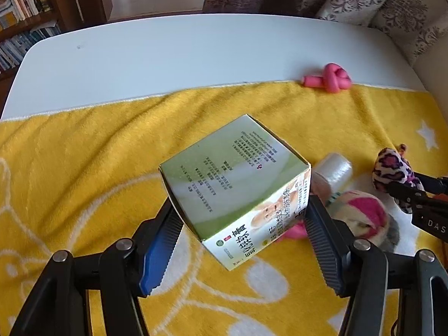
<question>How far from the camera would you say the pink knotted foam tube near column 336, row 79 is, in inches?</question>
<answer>11.8 inches.</answer>
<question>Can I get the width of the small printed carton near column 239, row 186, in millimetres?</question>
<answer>53 millimetres.</answer>
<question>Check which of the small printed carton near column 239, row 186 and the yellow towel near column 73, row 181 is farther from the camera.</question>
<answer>The yellow towel.</answer>
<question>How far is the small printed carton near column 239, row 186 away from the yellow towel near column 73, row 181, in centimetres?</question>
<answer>21.3 centimetres.</answer>
